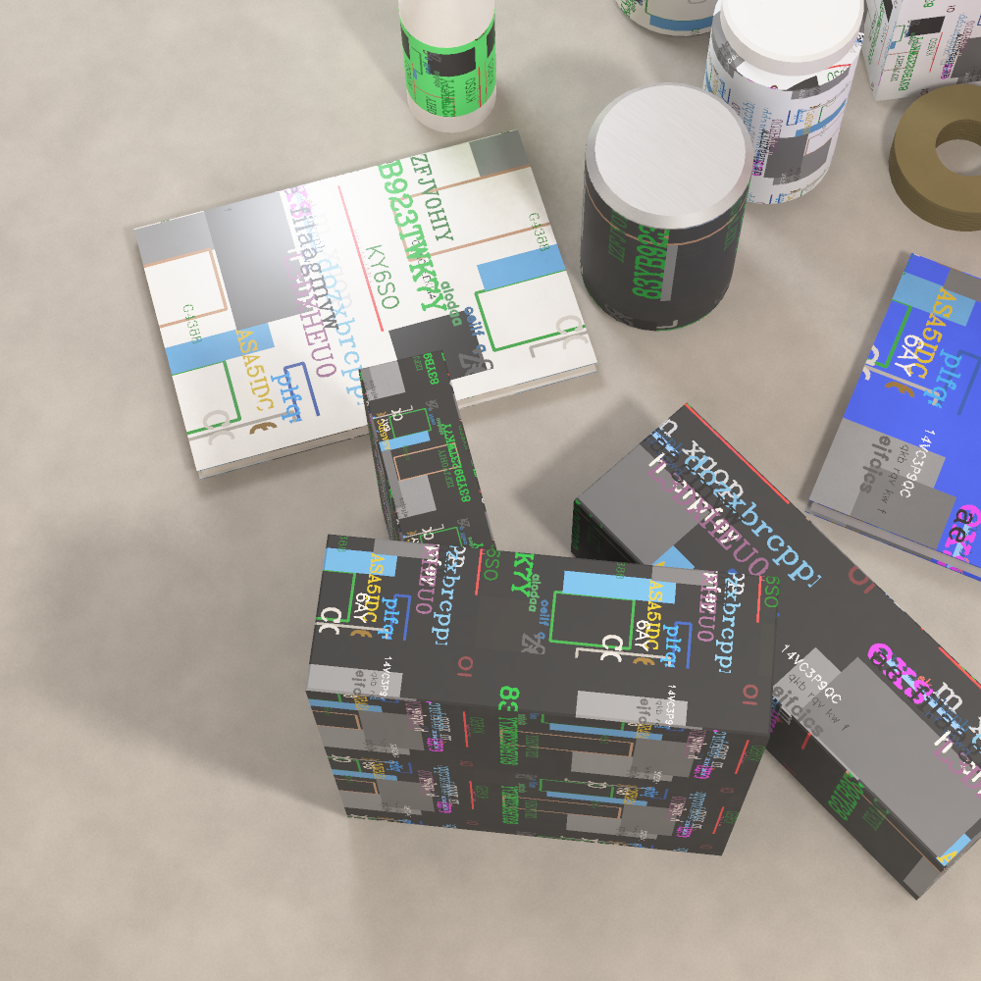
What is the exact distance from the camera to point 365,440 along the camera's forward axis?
101.3cm

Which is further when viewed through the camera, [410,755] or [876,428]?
[876,428]

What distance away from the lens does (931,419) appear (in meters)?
0.996

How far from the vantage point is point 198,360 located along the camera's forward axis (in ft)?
3.339

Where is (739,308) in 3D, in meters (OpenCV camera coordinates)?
(0.120, -0.088, 1.036)

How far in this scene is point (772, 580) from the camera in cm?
77.4

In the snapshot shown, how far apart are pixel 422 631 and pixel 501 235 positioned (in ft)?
1.060

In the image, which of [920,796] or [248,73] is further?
[248,73]

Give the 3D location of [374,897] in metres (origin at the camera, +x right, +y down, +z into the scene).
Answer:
(-0.051, 0.177, 0.933)

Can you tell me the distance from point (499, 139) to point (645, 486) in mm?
223

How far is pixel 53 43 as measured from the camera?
43.20 inches

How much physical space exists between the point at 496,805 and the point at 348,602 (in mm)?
161

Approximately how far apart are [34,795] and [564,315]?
330 mm

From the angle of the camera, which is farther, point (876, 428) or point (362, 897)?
point (876, 428)

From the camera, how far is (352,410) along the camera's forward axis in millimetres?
1007

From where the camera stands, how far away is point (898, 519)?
0.978m

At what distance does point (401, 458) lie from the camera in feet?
2.761
